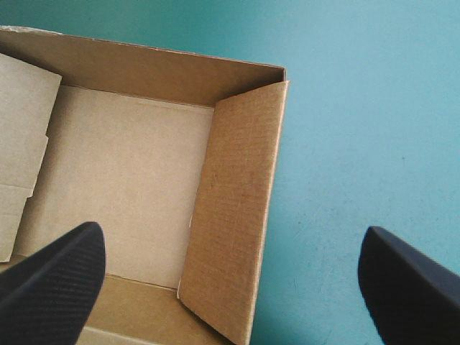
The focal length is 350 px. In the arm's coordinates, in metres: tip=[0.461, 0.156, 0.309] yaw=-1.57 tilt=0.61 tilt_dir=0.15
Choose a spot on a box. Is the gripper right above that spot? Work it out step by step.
Box: pixel (238, 200)
Where the gripper would land: (247, 246)
Gap right in the image ≈ -0.008 m
Gap up in the image ≈ 0.032 m
Image right, in the arm's axes = (cos(yaw), sin(yaw)) = (cos(-1.57), sin(-1.57)) = (0.001, -1.000)
Image up, in the arm's axes = (-sin(yaw), cos(yaw)) = (1.000, 0.001)
Move = gap right * image right + gap up * image up = -0.008 * (0.001, -1.000) + 0.032 * (1.000, 0.001) = (0.032, 0.008) m
Target = tip + move = (0.461, 0.156) + (0.032, 0.008) = (0.493, 0.164) m
Length of the move = sqrt(0.032^2 + 0.008^2) = 0.033 m
Lined up (within 0.02 m)? 0.033 >= 0.02, so no
